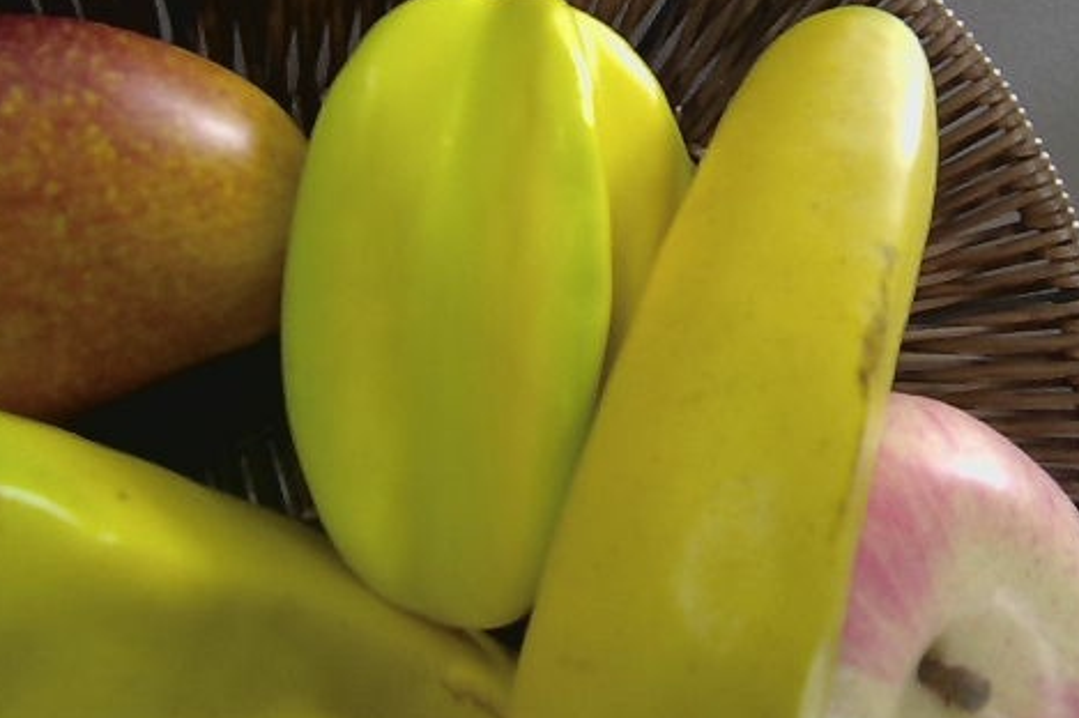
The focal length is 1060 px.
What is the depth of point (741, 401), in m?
0.122
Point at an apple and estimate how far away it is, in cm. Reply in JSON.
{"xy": [985, 601], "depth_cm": 14.6}
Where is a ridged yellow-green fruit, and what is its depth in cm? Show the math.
Pixel: (456, 325)
Edge pixels: (292, 231), (615, 352)
Span in pixels = √((615 - 292)² + (352 - 231)²) = 345 px
Real span ≈ 4.6 cm
Distance = focal length · real span / span in pixels = 1060 · 4.6 / 345 = 14.1 cm
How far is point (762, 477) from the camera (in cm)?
11.6
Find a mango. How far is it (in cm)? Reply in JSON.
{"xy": [10, 199], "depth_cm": 13.4}
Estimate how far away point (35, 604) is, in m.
0.118
